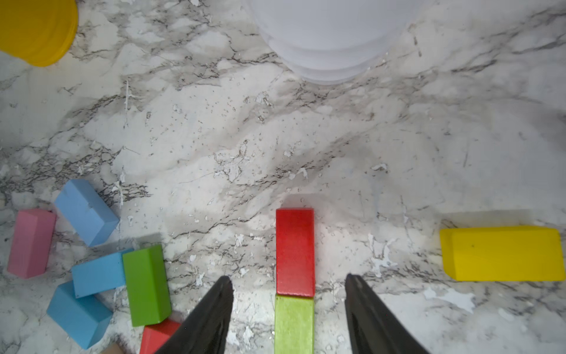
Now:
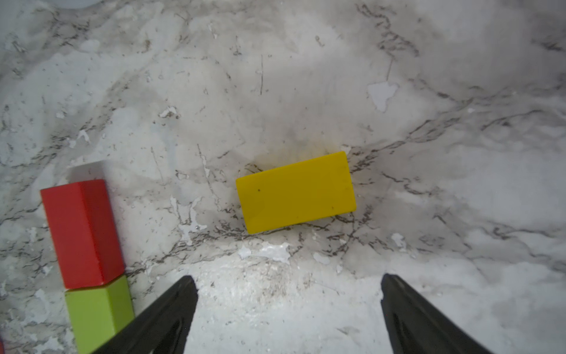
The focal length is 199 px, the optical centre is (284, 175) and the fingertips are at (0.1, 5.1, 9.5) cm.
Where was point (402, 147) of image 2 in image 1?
out of view
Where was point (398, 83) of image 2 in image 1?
out of view
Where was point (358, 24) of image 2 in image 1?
[558, 128]
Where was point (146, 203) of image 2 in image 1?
[345, 234]
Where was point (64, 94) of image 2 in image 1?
[294, 139]
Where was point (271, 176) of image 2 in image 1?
[487, 237]
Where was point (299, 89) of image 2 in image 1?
[500, 169]
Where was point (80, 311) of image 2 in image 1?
[285, 315]
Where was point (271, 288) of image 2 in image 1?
[451, 332]
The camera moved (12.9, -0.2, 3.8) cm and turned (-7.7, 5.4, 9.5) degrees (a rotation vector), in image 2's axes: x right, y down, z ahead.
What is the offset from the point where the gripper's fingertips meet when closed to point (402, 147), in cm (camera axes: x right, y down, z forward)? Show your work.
In image 1: out of view, so can't triangulate
Depth ~ 11.4 cm
Right of the camera = (x - centre x) * depth / focal length = (402 - 284) * 11.4 / 199 = 6.8 cm
Down from the camera = (y - centre y) * depth / focal length = (147 - 175) * 11.4 / 199 = -1.6 cm
Offset = (right, down, depth) - fingertips = (6.8, -1.6, 11.4) - (0.1, 5.1, 9.5) = (6.7, -6.7, 1.9) cm
Between the fingers? no
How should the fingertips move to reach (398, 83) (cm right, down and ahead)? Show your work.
In image 1: out of view, so can't triangulate
Depth ~ 11.1 cm
Right of the camera ~ 6.4 cm
Down from the camera ~ -4.8 cm
Offset = (right, down, depth) - fingertips = (6.4, -4.8, 11.1) - (0.1, 5.1, 9.5) = (6.3, -9.9, 1.6) cm
Between the fingers? no
